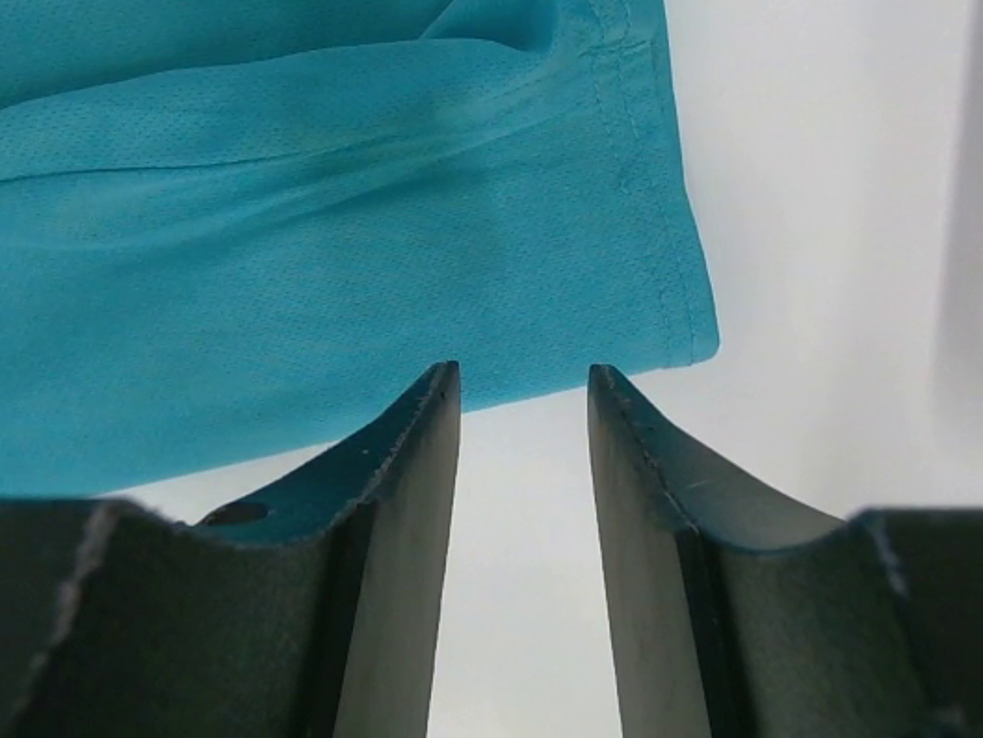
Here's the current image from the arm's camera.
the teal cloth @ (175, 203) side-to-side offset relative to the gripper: 9.1 centimetres to the left
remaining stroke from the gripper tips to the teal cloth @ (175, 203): 5.5 centimetres
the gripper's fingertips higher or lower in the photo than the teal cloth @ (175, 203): lower
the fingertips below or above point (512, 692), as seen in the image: above
